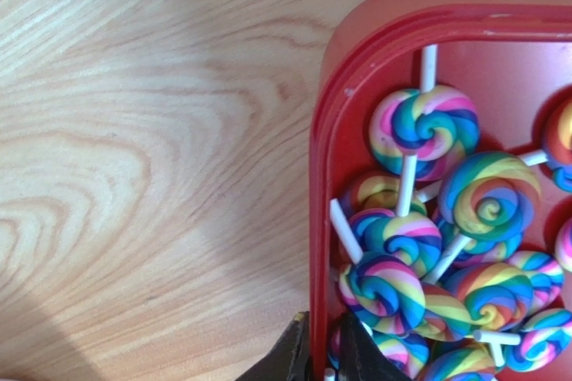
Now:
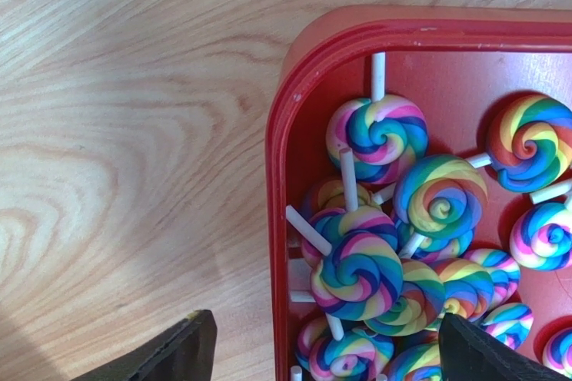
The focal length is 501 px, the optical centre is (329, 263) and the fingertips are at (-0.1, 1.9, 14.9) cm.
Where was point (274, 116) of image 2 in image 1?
[321, 110]
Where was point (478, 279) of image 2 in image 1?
[517, 284]
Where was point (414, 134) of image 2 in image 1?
[465, 129]
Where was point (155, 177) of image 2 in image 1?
[189, 168]
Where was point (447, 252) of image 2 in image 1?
[492, 255]
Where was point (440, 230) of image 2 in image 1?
[488, 232]
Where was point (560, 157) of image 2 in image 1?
out of view
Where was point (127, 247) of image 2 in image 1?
[158, 239]
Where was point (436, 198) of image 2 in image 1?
[485, 198]
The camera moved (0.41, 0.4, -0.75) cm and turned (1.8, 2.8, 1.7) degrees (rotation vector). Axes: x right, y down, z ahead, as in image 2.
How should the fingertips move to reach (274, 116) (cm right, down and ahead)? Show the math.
Match in image 1: (321, 110)
Lens distortion: small
Without the rotation = (321, 110) rotated by (-1.8, -2.8, -1.7) degrees = (292, 127)
Parallax in x = 292 − 274 = 18 px
Pixels from centre = 292 − 329 = -37 px
Depth = (focal length × move right − pixels from centre × move ahead) ÷ parallax = (501 × 0.41 − (-37) × (-0.75)) ÷ 18 = (205.41 − 27.75) ÷ 18 = 177.66 ÷ 18 = 9.9 cm
Right of the camera = (x − centre x) × depth ÷ focal length = (274 − 329) × 9.9 ÷ 501 = -1.1 cm
Down from the camera = (y − centre y) × depth ÷ focal length = (116 − 263) × 9.9 ÷ 501 = -2.9 cm
Offset = (right, down, depth) − fingertips = (-1.1, -2.9, 9.9) − (-0.1, 1.9, 14.9) = (-1.0, -4.8, -5.0) cm
Would the fingertips close on that exact spot? no
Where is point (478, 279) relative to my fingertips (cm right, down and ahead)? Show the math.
Match in image 1: (517, 284)
Lens distortion: small
Without the rotation = (517, 284) rotated by (-1.8, -2.8, -1.7) degrees = (491, 294)
Parallax in y = 294 − 279 = 15 px
Pixels from centre = 294 − 263 = 31 px
Depth = (focal length × move down − pixels from centre × move ahead) ÷ parallax = (501 × 0.4 − 31 × (-0.75)) ÷ 15 = (200.4 − (-23.25)) ÷ 15 = 223.65 ÷ 15 = 14.9 cm
Right of the camera = (x − centre x) × depth ÷ focal length = (478 − 329) × 14.9 ÷ 501 = 4.4 cm
Down from the camera = (y − centre y) × depth ÷ focal length = (279 − 263) × 14.9 ÷ 501 = 0.5 cm
Offset = (right, down, depth) − fingertips = (4.4, 0.5, 14.9) − (-0.1, 1.9, 14.9) = (4.5, -1.4, 0.0) cm
Would the fingertips close on that exact spot? maybe
